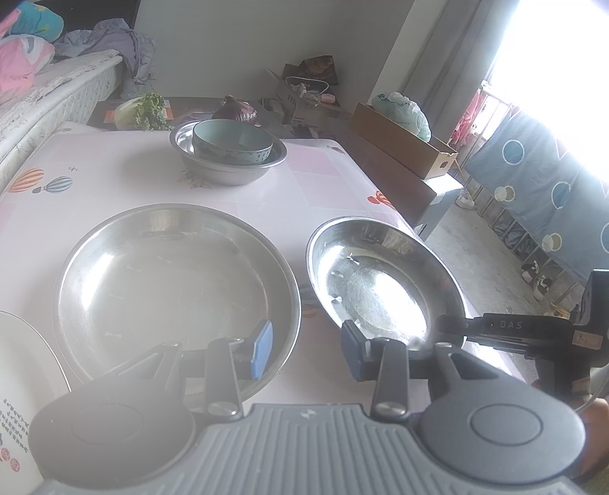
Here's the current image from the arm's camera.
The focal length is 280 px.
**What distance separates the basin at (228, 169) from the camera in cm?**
Approx. 31.6 cm

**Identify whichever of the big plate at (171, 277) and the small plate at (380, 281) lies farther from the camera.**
The small plate

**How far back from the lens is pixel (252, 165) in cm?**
Approx. 34.7 cm

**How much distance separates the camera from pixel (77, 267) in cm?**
Approx. 17.1 cm

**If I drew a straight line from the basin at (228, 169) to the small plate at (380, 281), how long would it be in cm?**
Approx. 21.8 cm

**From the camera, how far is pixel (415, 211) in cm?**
Approx. 94.8 cm

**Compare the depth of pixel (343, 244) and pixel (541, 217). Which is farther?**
Pixel (541, 217)

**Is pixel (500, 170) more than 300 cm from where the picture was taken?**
No

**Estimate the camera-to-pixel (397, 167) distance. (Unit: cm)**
Approx. 94.6 cm

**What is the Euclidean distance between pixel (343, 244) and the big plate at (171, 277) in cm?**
Approx. 18.0 cm

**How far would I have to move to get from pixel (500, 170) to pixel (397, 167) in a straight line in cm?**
Approx. 163.3 cm

